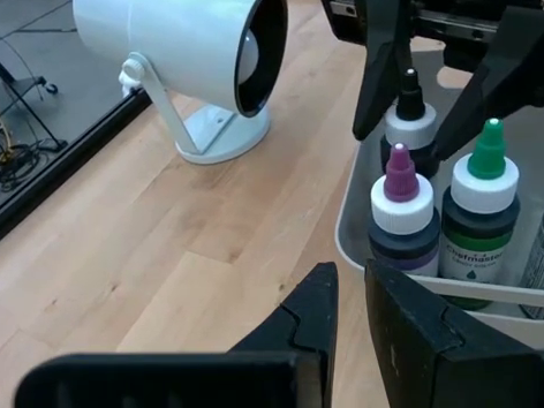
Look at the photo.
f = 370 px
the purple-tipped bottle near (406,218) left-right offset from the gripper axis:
Right: 0.029 meters.
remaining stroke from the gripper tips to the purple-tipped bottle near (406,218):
0.051 meters.
